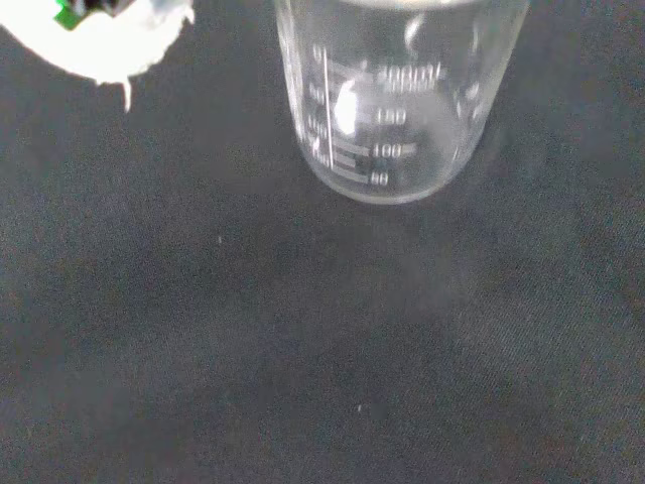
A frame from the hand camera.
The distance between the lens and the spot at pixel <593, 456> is 18 cm.
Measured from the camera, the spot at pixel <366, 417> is 19 cm away.
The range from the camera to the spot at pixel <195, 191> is 22 cm.
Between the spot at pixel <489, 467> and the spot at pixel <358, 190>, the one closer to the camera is the spot at pixel <489, 467>.
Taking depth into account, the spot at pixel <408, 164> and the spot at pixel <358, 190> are 2 cm apart.
